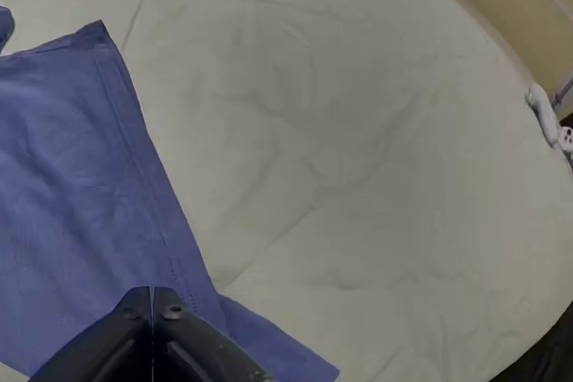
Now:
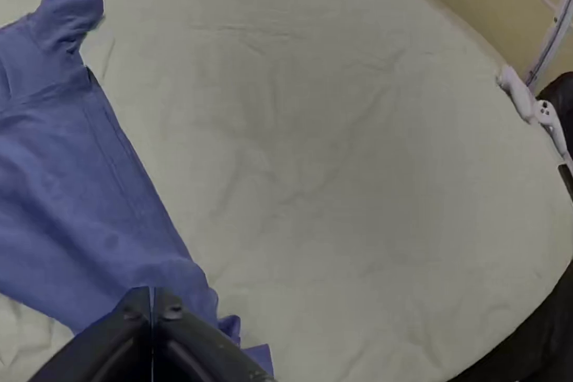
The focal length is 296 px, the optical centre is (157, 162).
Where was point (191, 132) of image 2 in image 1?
[220, 105]
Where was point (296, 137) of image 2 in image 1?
[332, 124]
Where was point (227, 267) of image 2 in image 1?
[251, 260]
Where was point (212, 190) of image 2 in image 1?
[240, 172]
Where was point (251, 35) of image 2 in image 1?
[287, 12]
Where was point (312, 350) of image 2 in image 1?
[330, 360]
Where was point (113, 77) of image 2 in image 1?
[137, 37]
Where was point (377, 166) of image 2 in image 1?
[411, 167]
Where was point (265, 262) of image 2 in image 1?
[292, 259]
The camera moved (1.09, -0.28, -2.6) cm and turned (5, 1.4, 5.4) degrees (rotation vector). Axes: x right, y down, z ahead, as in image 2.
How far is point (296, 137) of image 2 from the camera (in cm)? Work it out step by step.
Match in image 1: (332, 124)
Lens distortion: too large to triangulate
Estimated depth: about 25.1 cm
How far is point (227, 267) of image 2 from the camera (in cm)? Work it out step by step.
Match in image 1: (251, 260)
Lens distortion: too large to triangulate
Estimated depth: about 18.8 cm
